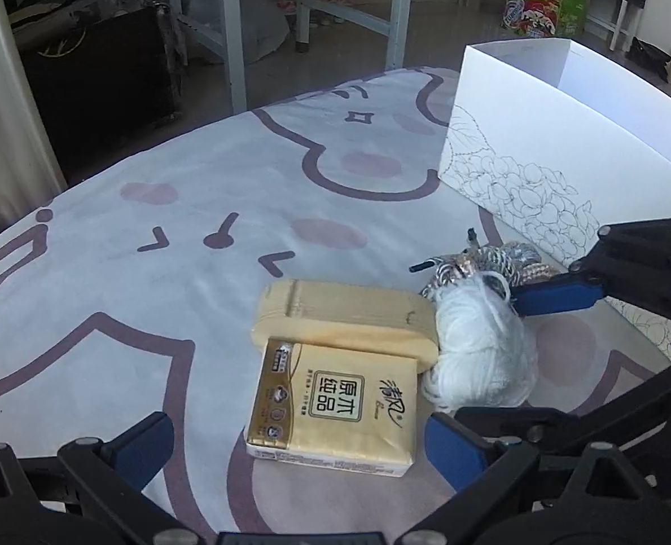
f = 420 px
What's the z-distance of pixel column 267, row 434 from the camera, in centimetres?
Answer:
16.6 cm
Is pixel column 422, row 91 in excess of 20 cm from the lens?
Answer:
yep
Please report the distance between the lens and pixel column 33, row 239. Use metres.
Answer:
0.262 m
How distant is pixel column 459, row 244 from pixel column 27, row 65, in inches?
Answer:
26.0 in
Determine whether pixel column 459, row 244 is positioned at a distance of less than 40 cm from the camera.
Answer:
yep
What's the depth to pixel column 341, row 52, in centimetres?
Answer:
104.6 cm
